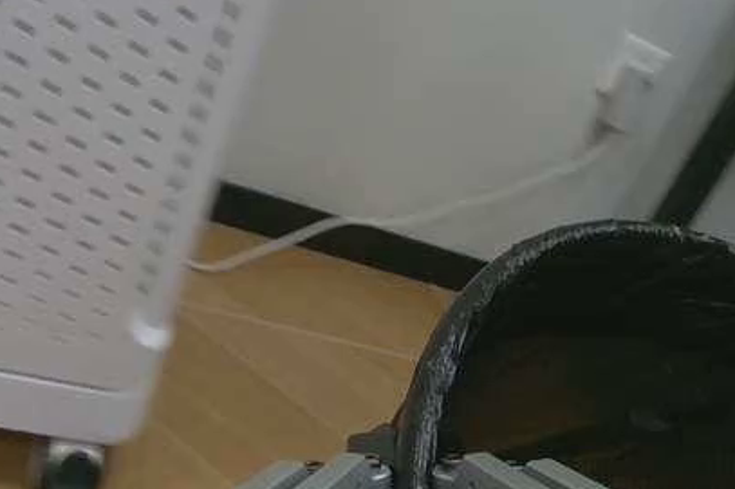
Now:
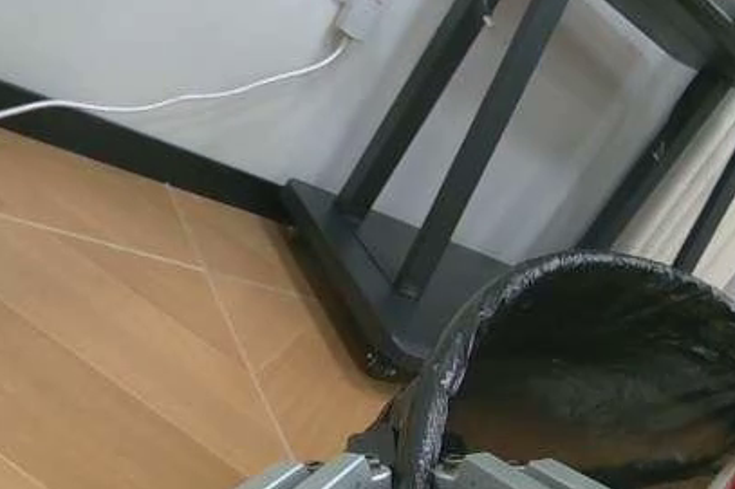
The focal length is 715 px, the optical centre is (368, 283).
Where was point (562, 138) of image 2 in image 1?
out of view
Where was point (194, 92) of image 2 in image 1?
[462, 198]
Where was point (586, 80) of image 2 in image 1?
out of view
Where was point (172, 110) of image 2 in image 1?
[441, 216]
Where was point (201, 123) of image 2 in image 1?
[468, 226]
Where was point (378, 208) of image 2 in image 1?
hidden
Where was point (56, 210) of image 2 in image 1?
[350, 322]
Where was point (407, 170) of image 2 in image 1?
hidden
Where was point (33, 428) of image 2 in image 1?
out of view
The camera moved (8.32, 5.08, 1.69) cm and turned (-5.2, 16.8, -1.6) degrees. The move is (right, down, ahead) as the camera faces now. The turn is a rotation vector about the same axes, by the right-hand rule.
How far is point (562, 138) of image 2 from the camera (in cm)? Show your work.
In image 1: out of view, so can't triangulate
Depth by eye ≈ 134.8 cm
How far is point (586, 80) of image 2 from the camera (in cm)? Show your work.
In image 1: out of view, so can't triangulate
Depth by eye ≈ 129.2 cm
